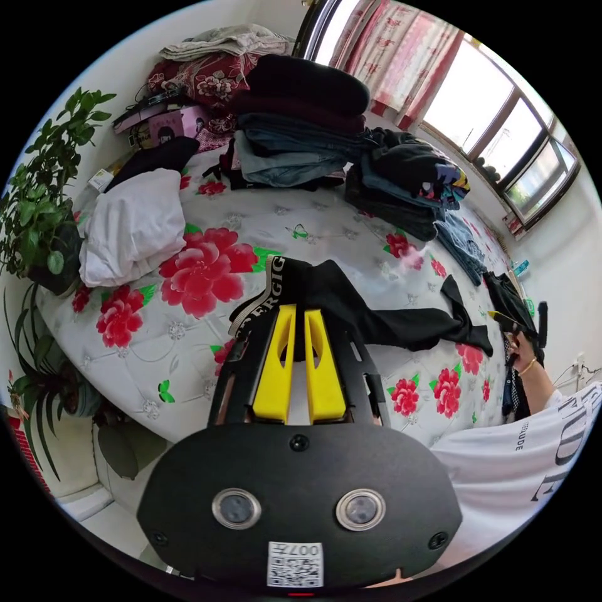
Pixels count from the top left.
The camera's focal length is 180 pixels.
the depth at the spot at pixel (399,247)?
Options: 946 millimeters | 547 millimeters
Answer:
547 millimeters
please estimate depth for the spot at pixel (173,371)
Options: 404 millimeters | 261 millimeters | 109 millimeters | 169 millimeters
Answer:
261 millimeters
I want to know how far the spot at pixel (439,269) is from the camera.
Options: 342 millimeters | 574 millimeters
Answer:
574 millimeters
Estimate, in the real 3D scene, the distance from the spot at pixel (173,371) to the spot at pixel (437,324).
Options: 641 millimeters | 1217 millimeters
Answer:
641 millimeters
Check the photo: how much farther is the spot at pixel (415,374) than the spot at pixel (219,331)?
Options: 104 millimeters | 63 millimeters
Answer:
63 millimeters
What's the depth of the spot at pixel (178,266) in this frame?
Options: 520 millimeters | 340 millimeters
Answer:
340 millimeters
